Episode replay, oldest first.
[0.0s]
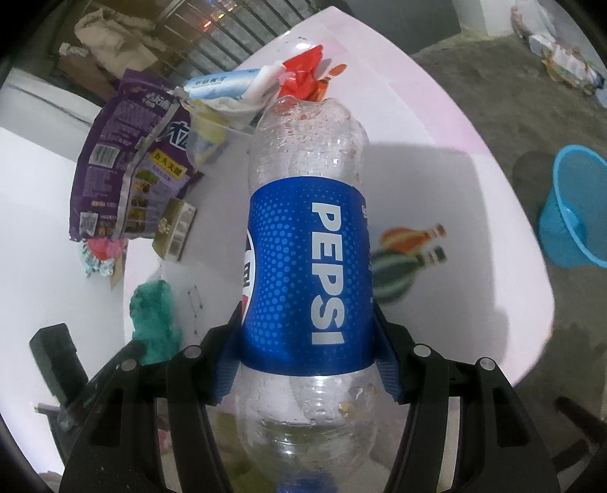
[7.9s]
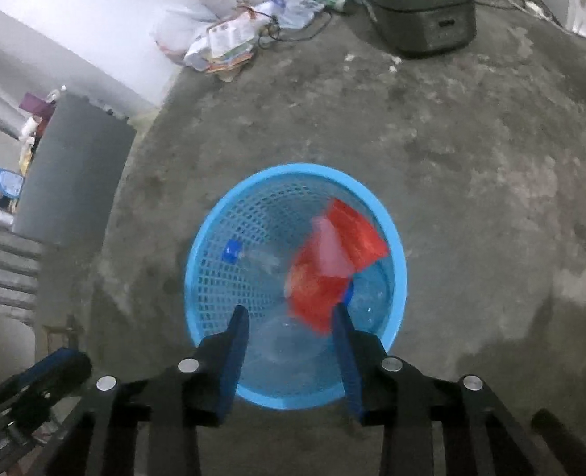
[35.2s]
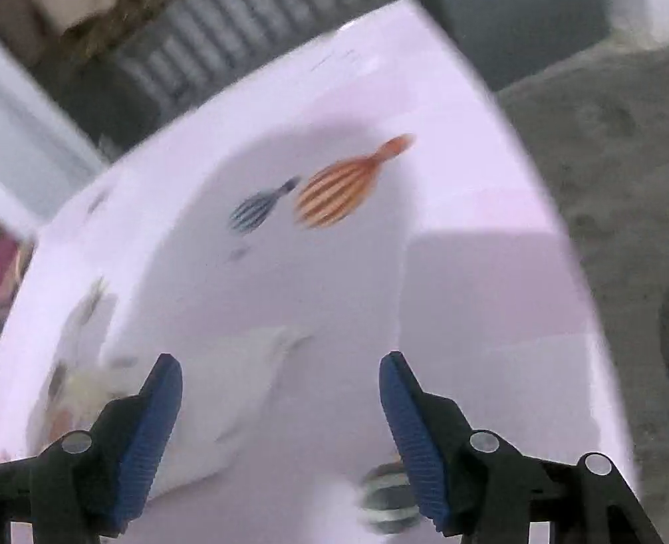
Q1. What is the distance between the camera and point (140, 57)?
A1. That's 1884mm.

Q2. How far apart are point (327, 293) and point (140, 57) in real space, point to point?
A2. 2362mm

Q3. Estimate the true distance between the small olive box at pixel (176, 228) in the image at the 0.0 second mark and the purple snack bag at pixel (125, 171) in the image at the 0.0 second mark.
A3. Around 105mm.

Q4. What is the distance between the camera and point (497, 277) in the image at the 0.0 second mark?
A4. 89mm, roughly.

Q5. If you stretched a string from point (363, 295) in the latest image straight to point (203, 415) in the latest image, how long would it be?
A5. 95mm or so.

